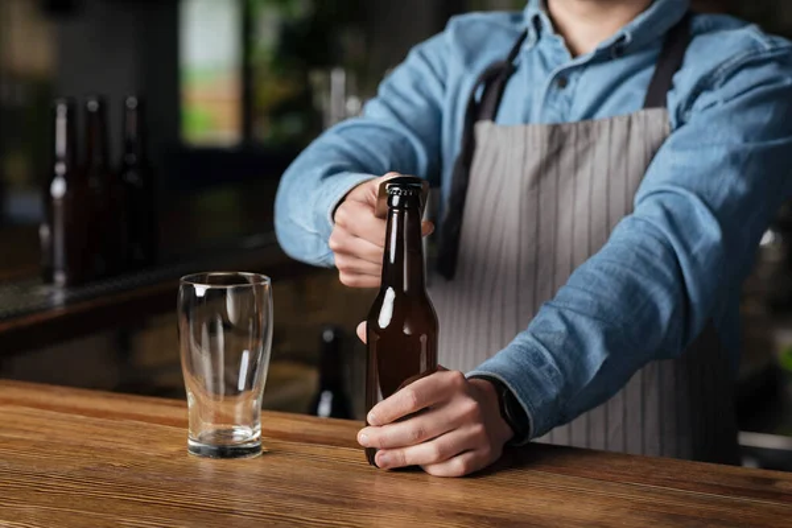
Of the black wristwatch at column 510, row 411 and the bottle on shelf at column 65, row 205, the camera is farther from the bottle on shelf.
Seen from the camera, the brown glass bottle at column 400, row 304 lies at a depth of 142.0 centimetres.
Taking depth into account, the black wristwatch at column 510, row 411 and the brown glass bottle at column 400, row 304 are 14.0 centimetres apart.
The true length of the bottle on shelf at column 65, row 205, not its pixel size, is 22.4 centimetres.
